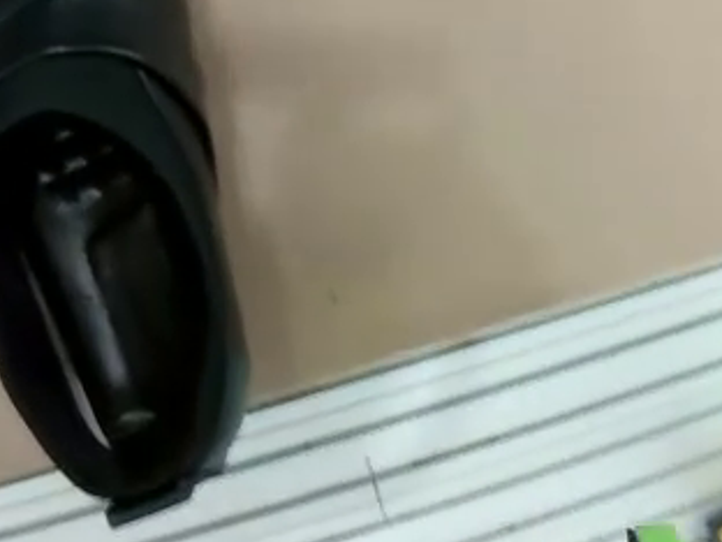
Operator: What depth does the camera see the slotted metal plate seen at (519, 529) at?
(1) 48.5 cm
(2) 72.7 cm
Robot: 1
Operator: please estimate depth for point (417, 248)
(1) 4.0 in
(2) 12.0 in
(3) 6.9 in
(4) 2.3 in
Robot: 2
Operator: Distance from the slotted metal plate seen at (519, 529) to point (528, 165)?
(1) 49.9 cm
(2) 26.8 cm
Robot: 2
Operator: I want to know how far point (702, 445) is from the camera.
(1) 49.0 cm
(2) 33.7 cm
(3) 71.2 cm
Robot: 1
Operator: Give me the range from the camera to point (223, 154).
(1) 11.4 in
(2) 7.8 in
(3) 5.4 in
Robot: 1
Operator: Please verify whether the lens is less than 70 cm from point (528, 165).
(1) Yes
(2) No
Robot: 1
